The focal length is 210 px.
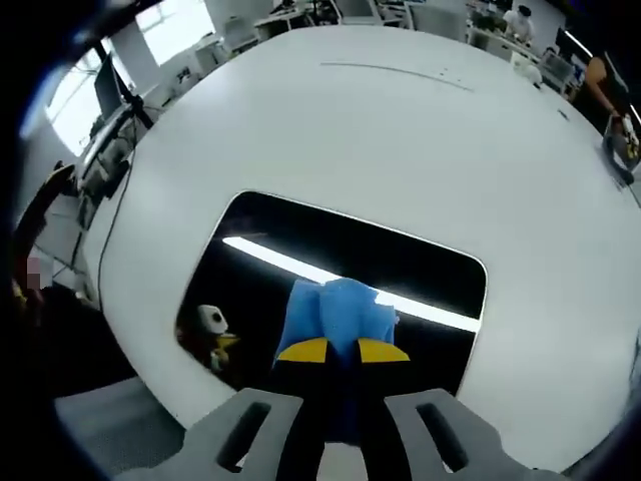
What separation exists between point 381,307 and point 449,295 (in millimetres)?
52

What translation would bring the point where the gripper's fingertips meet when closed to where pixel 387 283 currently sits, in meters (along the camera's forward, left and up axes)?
(0.010, -0.025, 0.030)

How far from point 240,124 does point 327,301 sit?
0.882 ft

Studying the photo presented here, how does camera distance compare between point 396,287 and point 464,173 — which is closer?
point 396,287

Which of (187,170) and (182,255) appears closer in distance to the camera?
(182,255)

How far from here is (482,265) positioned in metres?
0.131

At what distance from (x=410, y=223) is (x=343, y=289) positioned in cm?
7.8

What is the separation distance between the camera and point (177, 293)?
0.158 metres

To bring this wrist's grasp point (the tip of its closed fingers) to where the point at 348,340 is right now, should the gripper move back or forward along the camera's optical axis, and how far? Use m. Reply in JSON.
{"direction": "back", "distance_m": 0.024}

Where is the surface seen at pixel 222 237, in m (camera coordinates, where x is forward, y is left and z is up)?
(0.167, 0.097, 0.006)

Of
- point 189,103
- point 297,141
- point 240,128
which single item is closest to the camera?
point 297,141

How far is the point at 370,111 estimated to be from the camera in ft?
0.712

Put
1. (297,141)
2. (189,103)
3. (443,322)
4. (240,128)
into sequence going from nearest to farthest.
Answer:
(443,322) < (297,141) < (240,128) < (189,103)

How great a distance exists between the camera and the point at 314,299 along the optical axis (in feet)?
0.400

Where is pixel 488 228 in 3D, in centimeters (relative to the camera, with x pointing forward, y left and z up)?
(14.6, -13.3, 1.4)

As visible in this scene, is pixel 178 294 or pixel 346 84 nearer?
pixel 178 294

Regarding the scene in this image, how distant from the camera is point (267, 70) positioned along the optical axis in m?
0.330

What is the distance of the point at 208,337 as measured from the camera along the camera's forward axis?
0.136 m

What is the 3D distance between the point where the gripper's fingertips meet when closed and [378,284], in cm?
3.6

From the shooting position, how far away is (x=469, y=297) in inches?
4.91

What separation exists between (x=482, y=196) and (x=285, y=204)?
179 millimetres

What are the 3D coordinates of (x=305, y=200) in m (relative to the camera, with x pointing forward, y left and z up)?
(0.175, 0.023, 0.038)

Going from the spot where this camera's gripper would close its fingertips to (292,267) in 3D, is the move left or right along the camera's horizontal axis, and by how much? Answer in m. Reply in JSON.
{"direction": "left", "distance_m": 0.040}

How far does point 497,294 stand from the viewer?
0.413 ft

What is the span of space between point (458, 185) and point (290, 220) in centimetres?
15.3

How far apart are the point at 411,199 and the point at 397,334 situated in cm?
10.6

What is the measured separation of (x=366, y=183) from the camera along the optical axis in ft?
0.574
